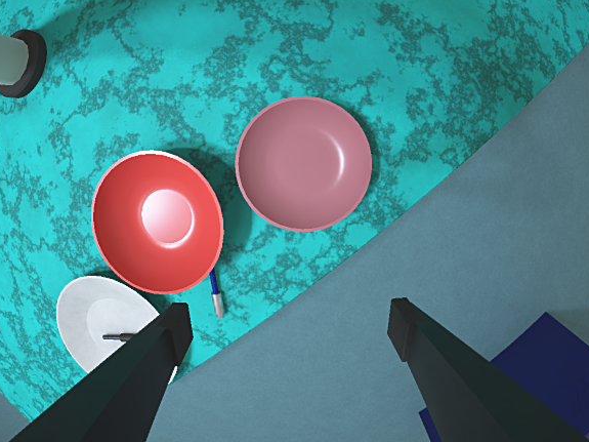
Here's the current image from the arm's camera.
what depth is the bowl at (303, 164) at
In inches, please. Roughly 12.2 in from the viewpoint.
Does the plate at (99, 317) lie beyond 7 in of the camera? Yes
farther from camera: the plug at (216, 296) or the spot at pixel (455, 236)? The spot at pixel (455, 236) is more distant.
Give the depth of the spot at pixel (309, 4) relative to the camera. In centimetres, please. The spot at pixel (309, 4) sits about 27.3 cm away.
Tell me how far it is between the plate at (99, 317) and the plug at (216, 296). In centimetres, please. Best guess: 17.3 cm.
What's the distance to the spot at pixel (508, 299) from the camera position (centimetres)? 109.3 cm from the camera.
